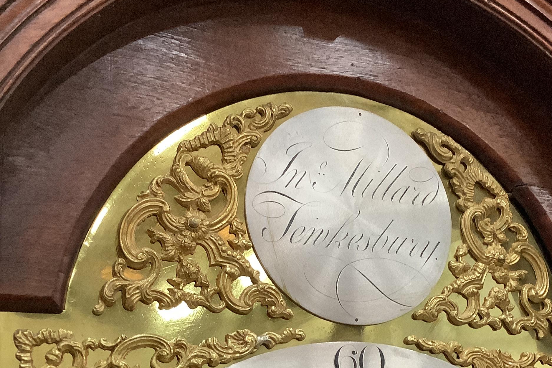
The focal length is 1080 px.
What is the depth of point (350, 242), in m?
0.466
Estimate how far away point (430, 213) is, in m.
0.485
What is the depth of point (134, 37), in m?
0.445
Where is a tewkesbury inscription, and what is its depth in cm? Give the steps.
Location: (347, 216)
Endpoints: (287, 121), (407, 310)
Apparent size = √((407 − 287)² + (310 − 121)²) = 224 px
Physical size ≈ 9.7 cm
Depth = focal length × physical size ÷ apparent size = 1080 × 9.7 ÷ 224 = 46.8 cm
